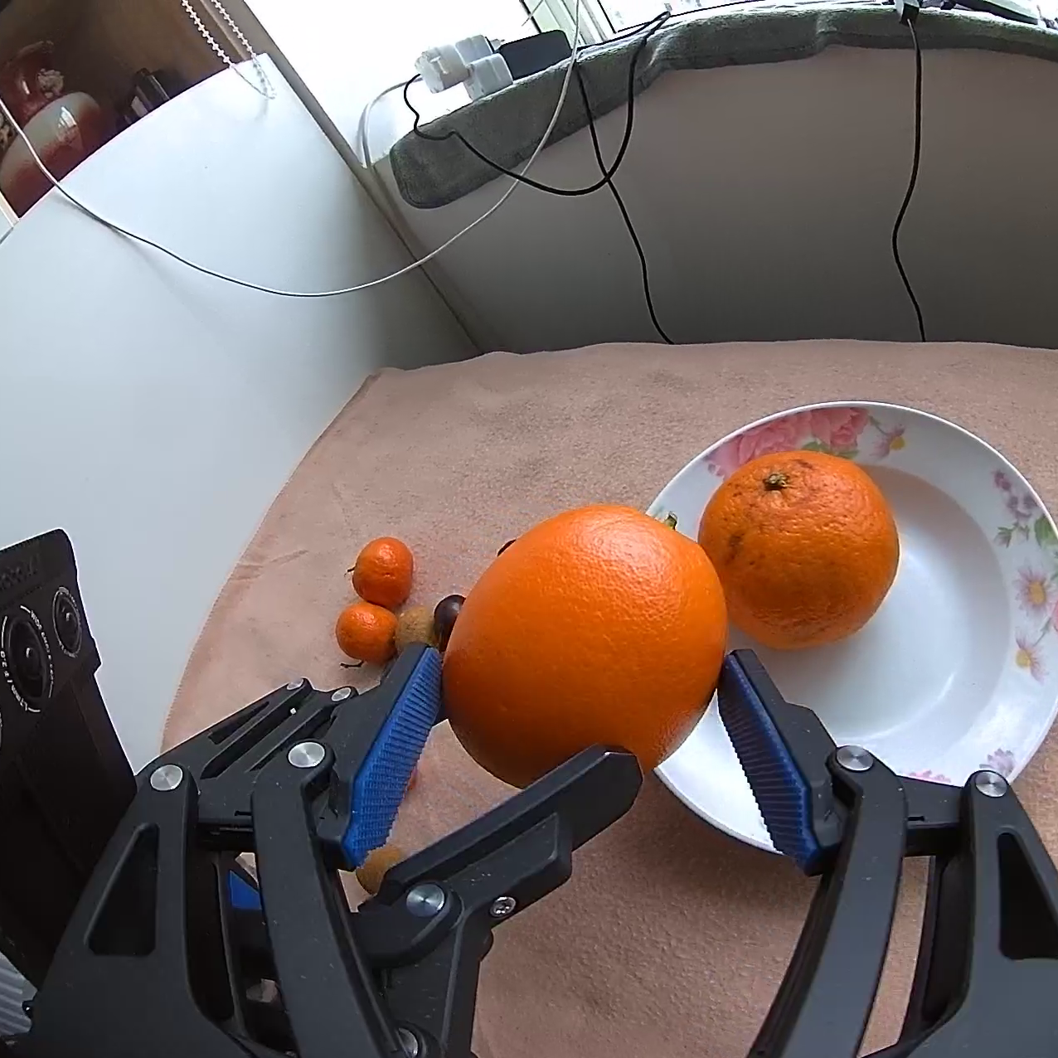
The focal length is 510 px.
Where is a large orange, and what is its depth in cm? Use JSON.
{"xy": [592, 634], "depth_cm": 9.6}
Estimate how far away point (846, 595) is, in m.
0.141
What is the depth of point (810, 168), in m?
0.275
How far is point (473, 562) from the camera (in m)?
0.283
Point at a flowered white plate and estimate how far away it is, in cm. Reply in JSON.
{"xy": [951, 682], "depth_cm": 14.0}
